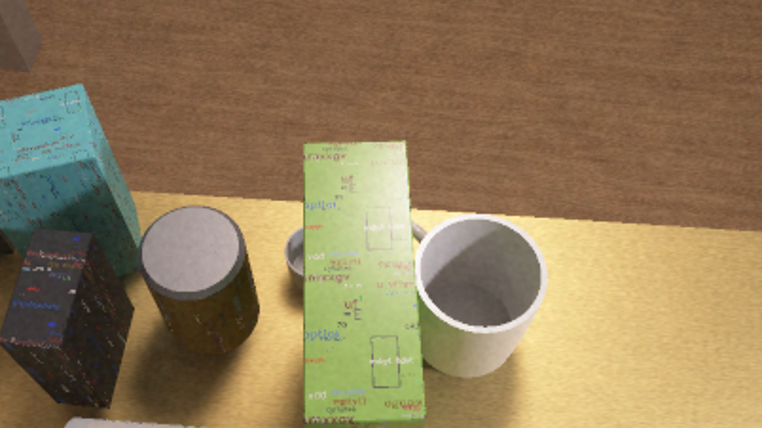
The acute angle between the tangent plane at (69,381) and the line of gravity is 0°.
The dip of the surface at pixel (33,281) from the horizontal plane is 0°.
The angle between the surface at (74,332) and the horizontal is 89°.
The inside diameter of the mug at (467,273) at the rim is 8.3cm.
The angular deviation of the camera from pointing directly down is 31°.
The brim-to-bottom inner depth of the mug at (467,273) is 9.6cm.
